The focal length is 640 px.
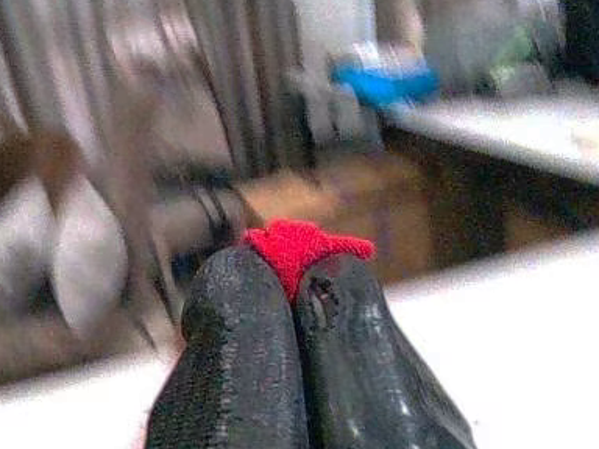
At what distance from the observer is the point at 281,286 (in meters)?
0.088

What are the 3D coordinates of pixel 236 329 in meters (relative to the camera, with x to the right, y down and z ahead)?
(-0.007, 0.012, 0.072)

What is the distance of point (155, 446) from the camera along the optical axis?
0.061 m

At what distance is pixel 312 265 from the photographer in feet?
0.301

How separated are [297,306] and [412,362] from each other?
18 millimetres

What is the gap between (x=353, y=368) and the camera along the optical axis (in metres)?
0.068

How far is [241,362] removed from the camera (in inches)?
2.62

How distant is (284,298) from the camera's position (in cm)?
8.4

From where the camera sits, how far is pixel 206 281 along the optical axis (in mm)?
84

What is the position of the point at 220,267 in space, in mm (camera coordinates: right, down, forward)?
(-11, 6, 87)

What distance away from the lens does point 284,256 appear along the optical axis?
0.095 m

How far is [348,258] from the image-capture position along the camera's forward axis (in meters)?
0.093

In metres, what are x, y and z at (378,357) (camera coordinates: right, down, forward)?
(0.008, 0.015, 0.070)
